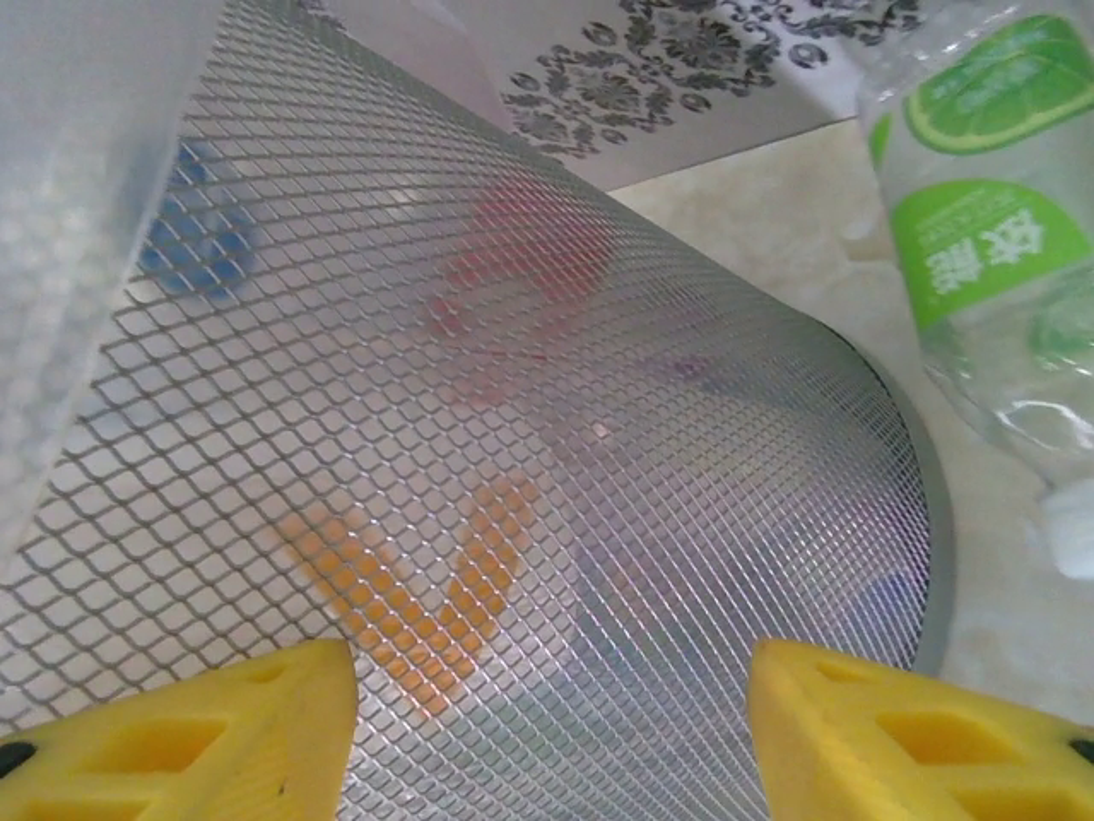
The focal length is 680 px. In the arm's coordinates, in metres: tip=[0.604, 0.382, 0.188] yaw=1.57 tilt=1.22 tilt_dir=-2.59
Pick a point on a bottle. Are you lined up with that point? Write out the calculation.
Bottle: pixel (978, 98)
Where the gripper would land if it went straight down: (1064, 709)
Error right in the picture: about 0.049 m (measured in the arm's xy plane; from this camera angle, the point appears left of the landing spot)
Error up in the picture: about 0.143 m
Picture right, in the arm's axes = (cos(yaw), sin(yaw)) = (cos(1.57), sin(1.57)) = (0.001, 1.000)
Picture up, in the arm's axes = (-sin(yaw), cos(yaw)) = (-1.000, 0.001)
Move = error right * picture right + error up * picture up = 0.049 * (0.001, 1.000) + 0.143 * (-1.000, 0.001) = (-0.143, 0.049) m
New position = tip + move = (0.604, 0.382) + (-0.143, 0.049) = (0.461, 0.431) m
Distance to move = sqrt((-0.143)^2 + 0.049^2) = 0.151 m
Lined up (within 0.02 m)? 0.151 >= 0.02, so no
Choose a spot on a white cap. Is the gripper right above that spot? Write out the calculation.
White cap: pixel (1065, 525)
Where the gripper would land if it went straight down: (1064, 709)
Error right in the picture: about 0.018 m
Error up in the picture: about 0.044 m
Picture right, in the arm's axes = (cos(yaw), sin(yaw)) = (cos(1.57), sin(1.57)) = (0.001, 1.000)
Picture up, in the arm's axes = (-sin(yaw), cos(yaw)) = (-1.000, 0.001)
Move = error right * picture right + error up * picture up = 0.018 * (0.001, 1.000) + 0.044 * (-1.000, 0.001) = (-0.044, 0.018) m
New position = tip + move = (0.604, 0.382) + (-0.044, 0.018) = (0.560, 0.400) m
Distance to move = sqrt((-0.044)^2 + 0.018^2) = 0.048 m
Lined up (within 0.02 m)? 0.048 >= 0.02, so no
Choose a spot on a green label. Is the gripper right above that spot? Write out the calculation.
Green label: pixel (975, 238)
Where the gripper would land if it went straight down: (1064, 709)
Error right in the picture: about 0.036 m (measured in the arm's xy plane; from this camera angle, the point appears left of the landing spot)
Error up in the picture: about 0.106 m
Picture right, in the arm's axes = (cos(yaw), sin(yaw)) = (cos(1.57), sin(1.57)) = (0.001, 1.000)
Picture up, in the arm's axes = (-sin(yaw), cos(yaw)) = (-1.000, 0.001)
Move = error right * picture right + error up * picture up = 0.036 * (0.001, 1.000) + 0.106 * (-1.000, 0.001) = (-0.106, 0.036) m
New position = tip + move = (0.604, 0.382) + (-0.106, 0.036) = (0.498, 0.418) m
Distance to move = sqrt((-0.106)^2 + 0.036^2) = 0.112 m
Lined up (within 0.02 m)? 0.112 >= 0.02, so no
